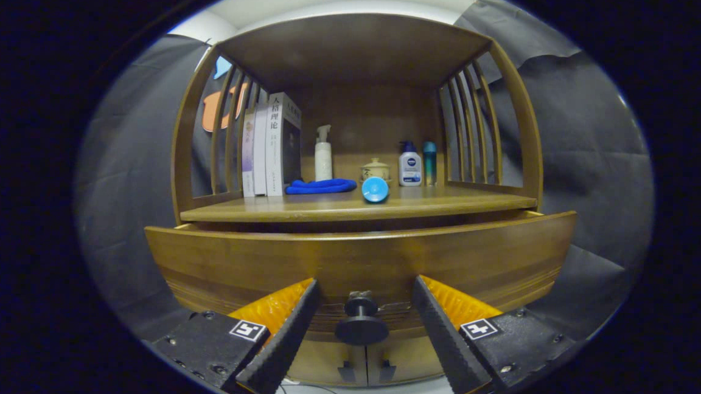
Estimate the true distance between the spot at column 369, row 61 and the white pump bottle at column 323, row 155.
33.4 cm.
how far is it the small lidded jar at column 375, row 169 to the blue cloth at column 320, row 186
16.0 cm.
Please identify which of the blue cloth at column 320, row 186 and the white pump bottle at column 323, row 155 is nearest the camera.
The blue cloth.
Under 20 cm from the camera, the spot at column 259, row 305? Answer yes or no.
Yes.
